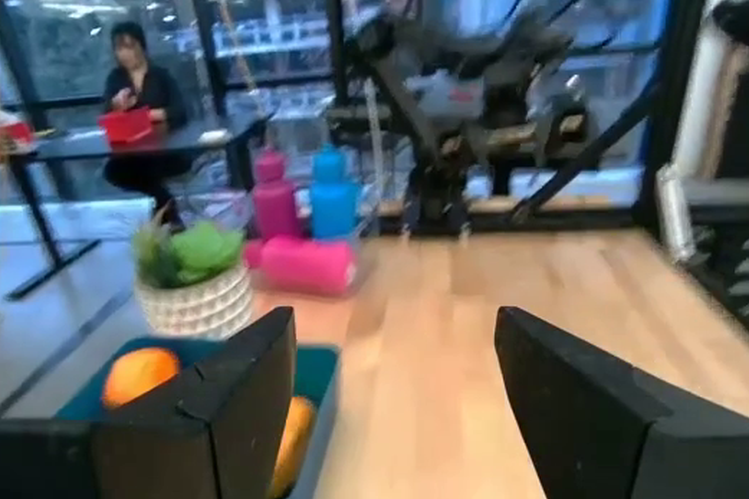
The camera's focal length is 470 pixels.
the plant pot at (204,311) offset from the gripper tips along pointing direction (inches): 14.3
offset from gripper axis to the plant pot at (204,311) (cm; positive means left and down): [+17.0, +19.1]
